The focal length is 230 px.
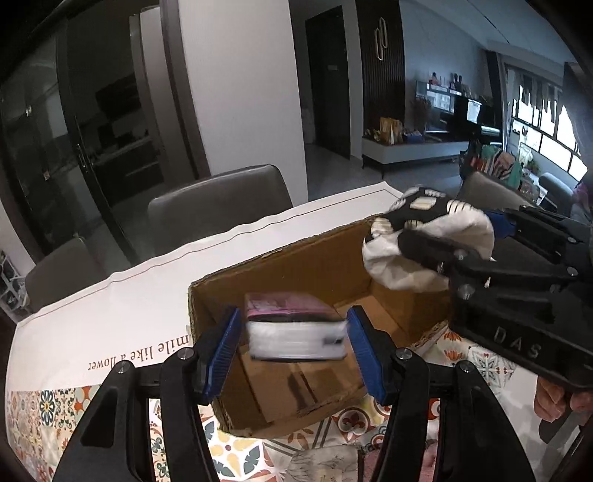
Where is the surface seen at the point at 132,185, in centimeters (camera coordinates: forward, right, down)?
(247.3, -223.2, -92.1)

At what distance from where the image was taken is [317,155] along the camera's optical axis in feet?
9.549

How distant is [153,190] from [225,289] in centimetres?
321.3

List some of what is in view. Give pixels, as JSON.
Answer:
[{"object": "patterned tablecloth", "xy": [45, 408]}]

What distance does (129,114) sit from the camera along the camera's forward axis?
2095mm

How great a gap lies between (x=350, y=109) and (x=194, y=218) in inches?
98.27

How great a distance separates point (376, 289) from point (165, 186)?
10.250ft

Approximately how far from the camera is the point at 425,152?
7.048 feet

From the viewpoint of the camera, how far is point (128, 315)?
1.158ft

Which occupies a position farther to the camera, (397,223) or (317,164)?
(317,164)

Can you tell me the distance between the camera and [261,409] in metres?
0.228

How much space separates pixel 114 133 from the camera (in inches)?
84.64

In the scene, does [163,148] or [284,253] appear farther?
[163,148]

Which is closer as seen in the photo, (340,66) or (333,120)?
(340,66)

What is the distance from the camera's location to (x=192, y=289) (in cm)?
19.9

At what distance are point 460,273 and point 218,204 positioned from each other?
52.6 cm

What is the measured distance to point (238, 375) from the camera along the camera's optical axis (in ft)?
0.746

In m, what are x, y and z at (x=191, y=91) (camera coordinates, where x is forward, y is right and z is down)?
(0.845, -0.512, -0.807)
